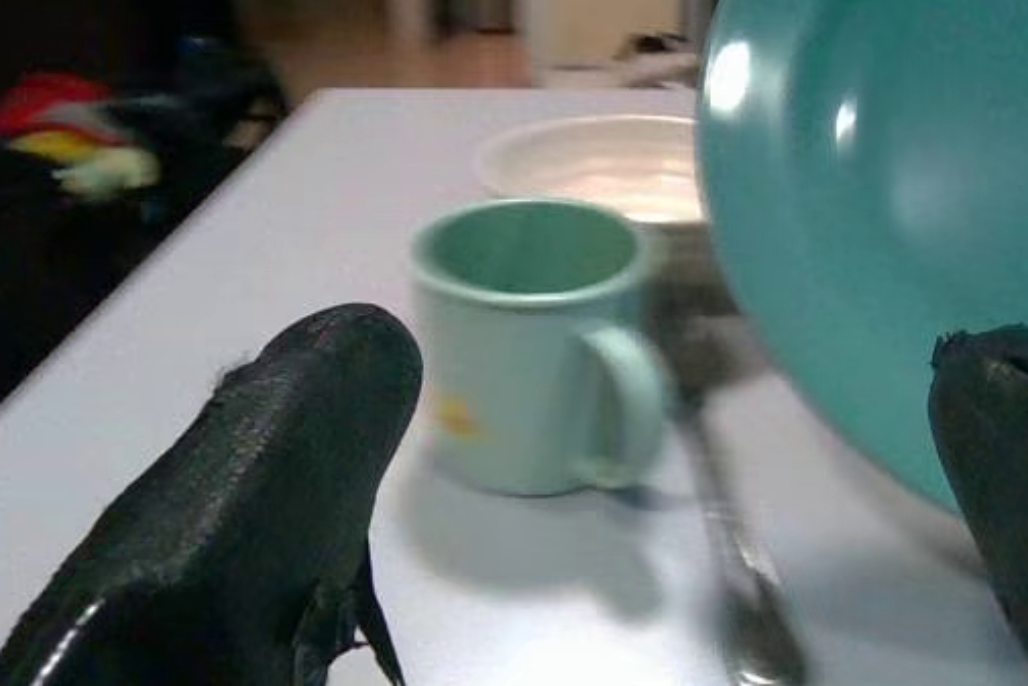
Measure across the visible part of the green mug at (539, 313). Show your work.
Physical size ≈ 10.7 cm
Edges: (533, 201), (550, 493)
Apparent size = √((550 − 533)² + (493 − 201)²) = 292 px
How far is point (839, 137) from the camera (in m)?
0.234
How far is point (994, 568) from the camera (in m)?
0.086
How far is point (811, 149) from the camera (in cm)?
23.3
